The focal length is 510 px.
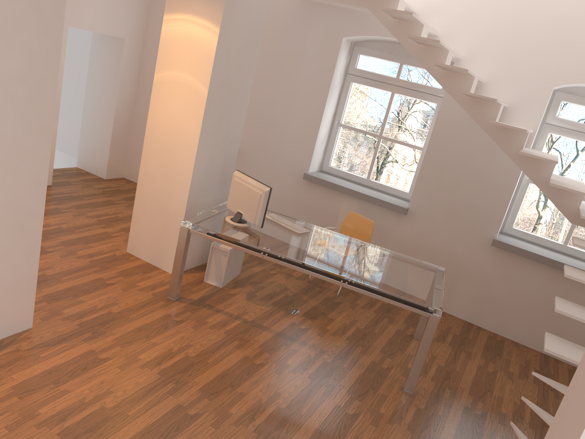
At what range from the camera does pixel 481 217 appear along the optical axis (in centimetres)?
541

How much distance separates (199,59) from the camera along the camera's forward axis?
14.6 feet

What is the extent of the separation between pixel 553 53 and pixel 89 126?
6.02m

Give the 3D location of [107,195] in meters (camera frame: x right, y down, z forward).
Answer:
(-2.46, -0.31, 6.73)

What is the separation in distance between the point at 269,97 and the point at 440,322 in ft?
11.0

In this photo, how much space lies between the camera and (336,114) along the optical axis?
250 inches

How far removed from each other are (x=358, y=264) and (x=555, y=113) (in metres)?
2.77

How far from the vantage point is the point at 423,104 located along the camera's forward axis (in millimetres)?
7555

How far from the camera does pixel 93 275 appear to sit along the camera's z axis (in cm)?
459

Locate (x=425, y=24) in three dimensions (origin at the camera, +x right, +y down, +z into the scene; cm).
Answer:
(125, -183, 478)

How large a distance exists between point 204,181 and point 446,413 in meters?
2.93

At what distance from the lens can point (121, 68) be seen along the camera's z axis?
695 centimetres

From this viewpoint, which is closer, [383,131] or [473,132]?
[473,132]

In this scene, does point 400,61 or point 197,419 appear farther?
point 400,61

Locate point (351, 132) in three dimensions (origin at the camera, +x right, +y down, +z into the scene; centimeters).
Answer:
(94, -139, 813)

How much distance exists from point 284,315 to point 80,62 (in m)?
5.48

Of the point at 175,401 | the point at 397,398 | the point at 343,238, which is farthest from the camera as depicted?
the point at 343,238

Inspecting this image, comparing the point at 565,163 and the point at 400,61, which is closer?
the point at 400,61

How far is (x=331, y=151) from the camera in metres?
6.44

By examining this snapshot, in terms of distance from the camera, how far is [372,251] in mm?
4741

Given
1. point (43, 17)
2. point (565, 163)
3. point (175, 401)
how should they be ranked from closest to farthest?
point (43, 17)
point (175, 401)
point (565, 163)

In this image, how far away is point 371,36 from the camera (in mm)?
5679

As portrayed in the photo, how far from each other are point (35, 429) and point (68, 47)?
6.62 m
